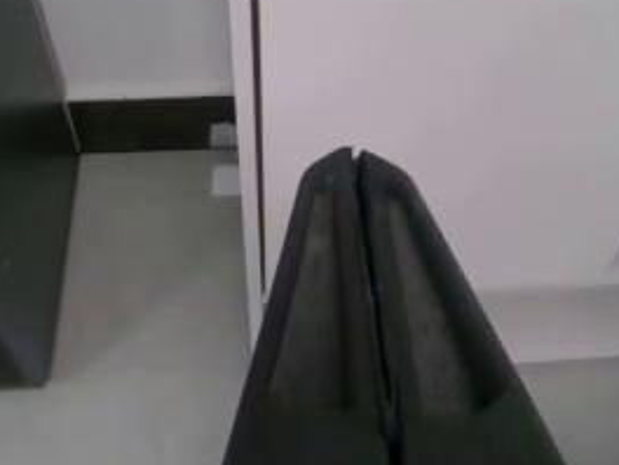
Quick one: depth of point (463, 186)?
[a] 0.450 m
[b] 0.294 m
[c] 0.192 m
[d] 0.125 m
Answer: [a] 0.450 m
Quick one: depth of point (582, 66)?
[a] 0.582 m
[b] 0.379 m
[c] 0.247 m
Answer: [b] 0.379 m
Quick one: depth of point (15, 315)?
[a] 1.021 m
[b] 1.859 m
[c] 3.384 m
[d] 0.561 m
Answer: [d] 0.561 m
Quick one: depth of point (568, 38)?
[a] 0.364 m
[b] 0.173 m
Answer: [a] 0.364 m
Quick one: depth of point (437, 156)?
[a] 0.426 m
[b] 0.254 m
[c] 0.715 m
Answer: [a] 0.426 m
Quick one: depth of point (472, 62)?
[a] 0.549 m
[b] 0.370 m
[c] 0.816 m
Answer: [b] 0.370 m
